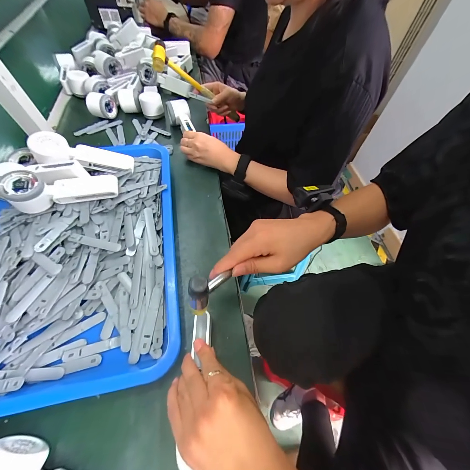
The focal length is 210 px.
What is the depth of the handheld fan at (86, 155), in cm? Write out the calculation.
Edge pixels: (26, 145), (133, 158)
True size ~ 21.2 cm
Size in pixels = sqrt((133 - 26)**2 + (158 - 145)**2) = 108 px
Distance from the camera = focal length * true size / size in pixels = 210 * 21.2 / 108 = 41.2 cm
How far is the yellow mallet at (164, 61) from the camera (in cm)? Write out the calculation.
Edge pixels: (155, 41), (238, 121)
True size ~ 29.7 cm
Size in pixels = sqrt((238 - 155)**2 + (121 - 41)**2) = 115 px
Distance from the camera = focal length * true size / size in pixels = 210 * 29.7 / 115 = 54.2 cm
